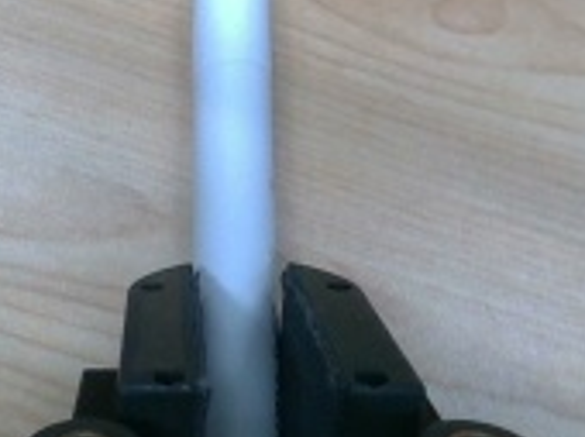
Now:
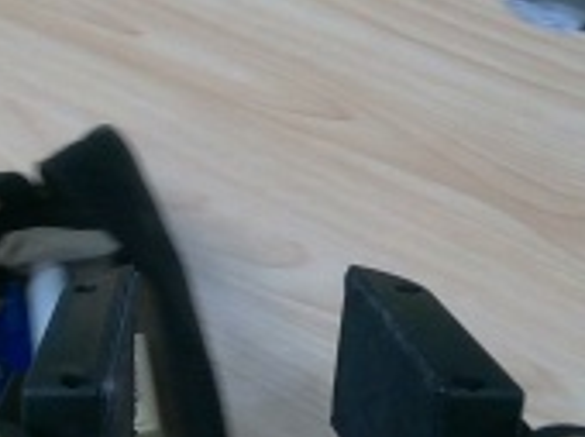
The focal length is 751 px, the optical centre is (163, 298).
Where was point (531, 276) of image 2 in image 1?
[310, 86]
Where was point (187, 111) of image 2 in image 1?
out of view
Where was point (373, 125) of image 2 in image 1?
out of view
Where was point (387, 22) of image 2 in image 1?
out of view
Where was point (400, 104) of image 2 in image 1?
out of view
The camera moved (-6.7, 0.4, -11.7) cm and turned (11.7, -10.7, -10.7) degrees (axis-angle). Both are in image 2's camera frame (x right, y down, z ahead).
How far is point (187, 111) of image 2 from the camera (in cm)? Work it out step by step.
Match in image 1: out of view, so can't triangulate
Estimated depth ≈ 29.3 cm
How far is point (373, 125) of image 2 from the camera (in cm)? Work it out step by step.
Match in image 1: out of view, so can't triangulate
Estimated depth ≈ 28.0 cm
